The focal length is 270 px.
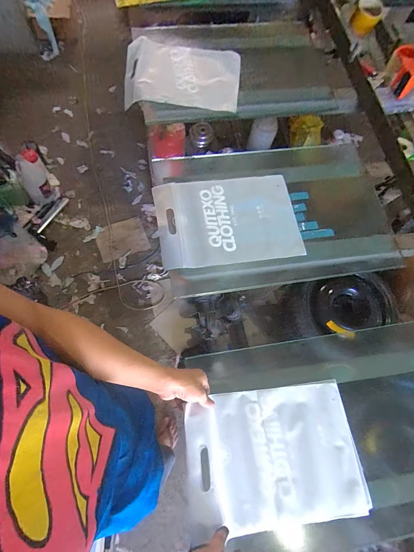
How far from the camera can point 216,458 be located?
1.610 feet

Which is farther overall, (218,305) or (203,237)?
(218,305)

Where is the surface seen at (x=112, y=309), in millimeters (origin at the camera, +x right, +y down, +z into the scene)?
(-537, 199, 1465)

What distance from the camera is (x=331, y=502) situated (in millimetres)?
486

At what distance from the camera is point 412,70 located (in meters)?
0.879

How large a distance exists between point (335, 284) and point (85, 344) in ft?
3.725

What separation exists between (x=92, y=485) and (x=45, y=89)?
97.08 inches

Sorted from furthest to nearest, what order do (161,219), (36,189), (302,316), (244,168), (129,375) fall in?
1. (36,189)
2. (302,316)
3. (244,168)
4. (161,219)
5. (129,375)

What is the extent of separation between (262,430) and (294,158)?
2.360ft

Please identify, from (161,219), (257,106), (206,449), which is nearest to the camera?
(206,449)

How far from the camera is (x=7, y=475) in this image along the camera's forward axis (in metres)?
0.189

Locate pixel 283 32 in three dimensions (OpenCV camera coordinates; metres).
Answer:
(0.250, -0.797, 1.034)

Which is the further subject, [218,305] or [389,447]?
[218,305]

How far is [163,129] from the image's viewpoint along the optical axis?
1275mm

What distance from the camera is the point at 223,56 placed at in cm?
95.6

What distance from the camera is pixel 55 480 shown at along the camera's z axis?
23.2 cm

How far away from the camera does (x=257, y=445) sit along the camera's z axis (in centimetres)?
51.0

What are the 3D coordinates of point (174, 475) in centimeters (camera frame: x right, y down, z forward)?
(-15.8, 97.4, 116.7)

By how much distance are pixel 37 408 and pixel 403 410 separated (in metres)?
1.253

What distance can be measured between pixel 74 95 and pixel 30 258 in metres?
1.226

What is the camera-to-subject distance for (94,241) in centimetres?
158.3

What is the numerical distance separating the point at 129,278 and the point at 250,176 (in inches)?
39.47

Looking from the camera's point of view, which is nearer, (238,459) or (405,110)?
(238,459)
